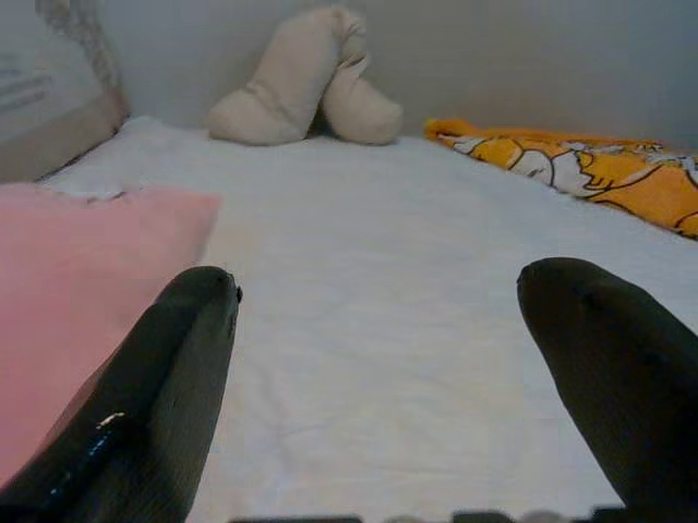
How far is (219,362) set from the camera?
9.2cm

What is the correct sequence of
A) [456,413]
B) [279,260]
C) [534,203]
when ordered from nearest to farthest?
[456,413]
[279,260]
[534,203]

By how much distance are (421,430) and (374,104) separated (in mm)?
908

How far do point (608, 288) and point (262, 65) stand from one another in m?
1.122

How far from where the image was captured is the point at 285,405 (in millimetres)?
330

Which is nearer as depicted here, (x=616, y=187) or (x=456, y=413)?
(x=456, y=413)

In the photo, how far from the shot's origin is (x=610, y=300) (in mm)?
78

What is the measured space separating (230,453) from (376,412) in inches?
4.26

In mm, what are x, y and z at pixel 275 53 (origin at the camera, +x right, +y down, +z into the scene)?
(-171, -483, 1044)

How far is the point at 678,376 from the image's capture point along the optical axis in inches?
2.46

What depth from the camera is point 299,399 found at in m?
0.337

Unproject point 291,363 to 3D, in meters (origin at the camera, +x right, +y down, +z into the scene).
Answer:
(-0.047, 0.087, 0.374)

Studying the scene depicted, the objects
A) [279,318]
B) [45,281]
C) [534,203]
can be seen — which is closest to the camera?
[45,281]

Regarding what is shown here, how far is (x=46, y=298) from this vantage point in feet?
0.829

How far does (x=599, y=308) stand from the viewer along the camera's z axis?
7.8cm

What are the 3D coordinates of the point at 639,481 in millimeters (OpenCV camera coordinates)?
(46, 35, 70)

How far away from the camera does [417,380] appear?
370mm

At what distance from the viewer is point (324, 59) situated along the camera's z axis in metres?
1.037

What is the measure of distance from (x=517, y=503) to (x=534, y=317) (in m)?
0.236

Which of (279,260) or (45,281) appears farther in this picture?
(279,260)

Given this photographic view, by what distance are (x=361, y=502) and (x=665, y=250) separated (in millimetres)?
647

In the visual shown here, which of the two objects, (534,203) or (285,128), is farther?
(285,128)

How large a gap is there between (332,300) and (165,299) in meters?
0.392
